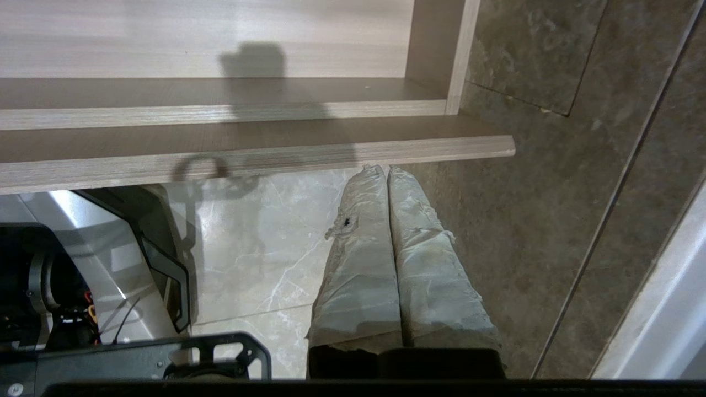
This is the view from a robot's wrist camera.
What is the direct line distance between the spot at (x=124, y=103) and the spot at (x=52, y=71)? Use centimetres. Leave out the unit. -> 10.9
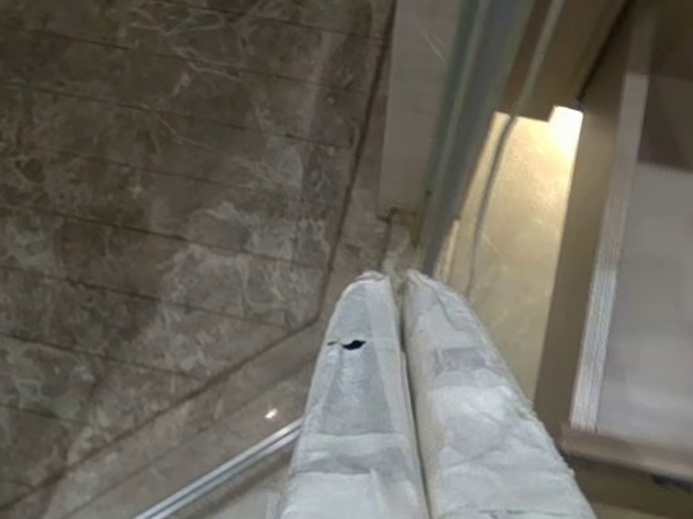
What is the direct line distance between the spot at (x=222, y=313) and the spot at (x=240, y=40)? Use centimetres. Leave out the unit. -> 32.2
